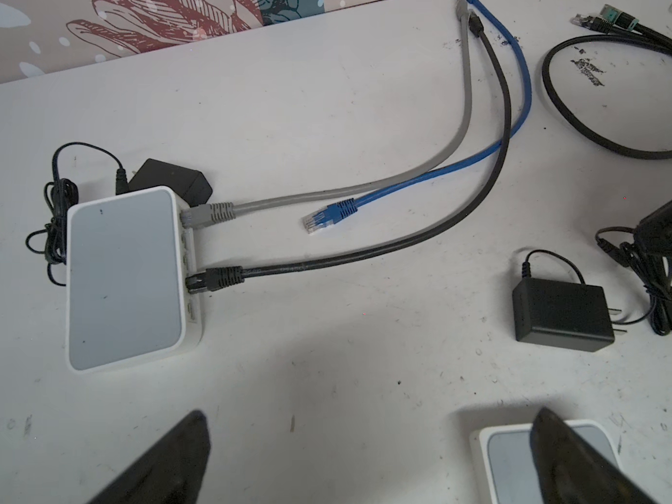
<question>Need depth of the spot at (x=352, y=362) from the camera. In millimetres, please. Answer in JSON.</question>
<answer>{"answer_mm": 215}</answer>
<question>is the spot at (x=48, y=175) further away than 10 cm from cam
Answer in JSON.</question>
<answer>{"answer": true}</answer>
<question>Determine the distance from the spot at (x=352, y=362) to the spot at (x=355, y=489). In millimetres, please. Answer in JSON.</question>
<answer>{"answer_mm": 62}</answer>
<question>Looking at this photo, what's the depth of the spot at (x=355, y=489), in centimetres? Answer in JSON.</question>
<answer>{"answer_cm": 18.4}</answer>
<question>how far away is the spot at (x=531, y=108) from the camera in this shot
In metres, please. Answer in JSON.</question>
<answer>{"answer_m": 0.308}</answer>
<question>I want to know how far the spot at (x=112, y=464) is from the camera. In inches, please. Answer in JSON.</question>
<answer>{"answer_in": 8.0}</answer>
